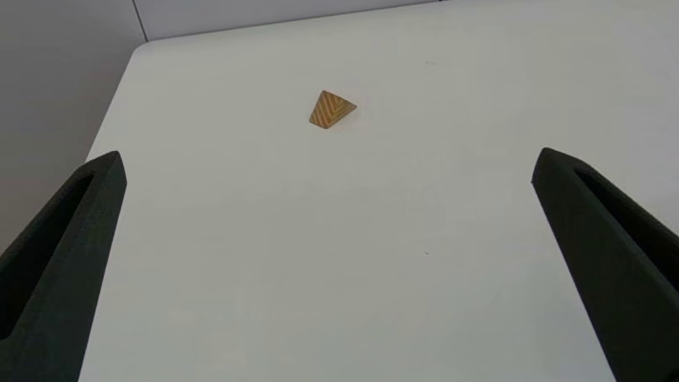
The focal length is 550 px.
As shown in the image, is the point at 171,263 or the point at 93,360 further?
the point at 171,263

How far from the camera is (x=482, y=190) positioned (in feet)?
1.512

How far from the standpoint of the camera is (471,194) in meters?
0.458

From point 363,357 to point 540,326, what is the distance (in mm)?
116

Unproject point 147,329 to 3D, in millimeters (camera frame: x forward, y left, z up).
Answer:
(380, 138, -99)

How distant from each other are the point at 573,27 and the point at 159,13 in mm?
516

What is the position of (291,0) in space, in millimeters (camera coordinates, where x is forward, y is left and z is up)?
(713, 65, 251)

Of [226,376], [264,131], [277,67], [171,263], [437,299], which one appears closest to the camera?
[226,376]

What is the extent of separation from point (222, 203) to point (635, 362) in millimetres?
412

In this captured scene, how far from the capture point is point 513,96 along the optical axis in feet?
1.819

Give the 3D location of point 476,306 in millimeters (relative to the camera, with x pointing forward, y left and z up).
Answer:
(378, -92, -79)

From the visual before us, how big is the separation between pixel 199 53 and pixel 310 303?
419mm

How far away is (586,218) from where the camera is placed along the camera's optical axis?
103 mm

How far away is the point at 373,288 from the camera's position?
0.394m

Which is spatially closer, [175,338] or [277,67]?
[175,338]

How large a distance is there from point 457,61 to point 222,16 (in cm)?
32.1

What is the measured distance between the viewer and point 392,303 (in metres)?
0.383

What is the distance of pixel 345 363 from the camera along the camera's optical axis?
35.2cm

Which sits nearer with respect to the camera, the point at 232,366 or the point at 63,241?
the point at 63,241

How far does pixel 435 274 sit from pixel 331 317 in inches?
3.26

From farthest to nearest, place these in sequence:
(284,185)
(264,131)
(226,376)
(264,131) > (284,185) > (226,376)

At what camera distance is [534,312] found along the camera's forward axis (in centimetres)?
37.0

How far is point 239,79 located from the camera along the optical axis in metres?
0.626
